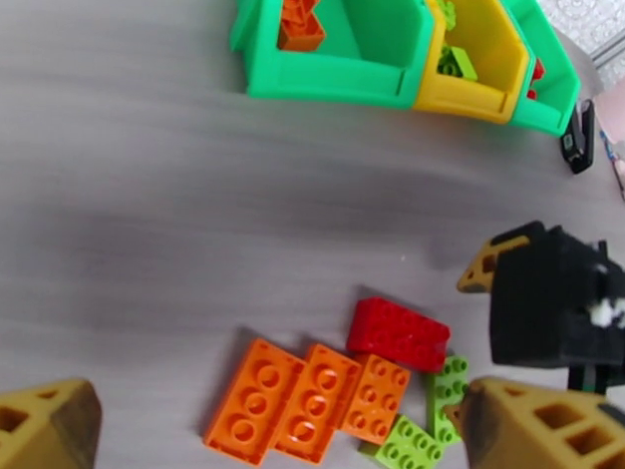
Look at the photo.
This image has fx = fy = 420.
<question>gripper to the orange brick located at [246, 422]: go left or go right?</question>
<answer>To bring the tool in line with the orange brick located at [246, 422], nudge it left.</answer>
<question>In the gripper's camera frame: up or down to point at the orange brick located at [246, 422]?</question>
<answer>To point right at the orange brick located at [246, 422], the image-frame shift for the gripper is down.</answer>
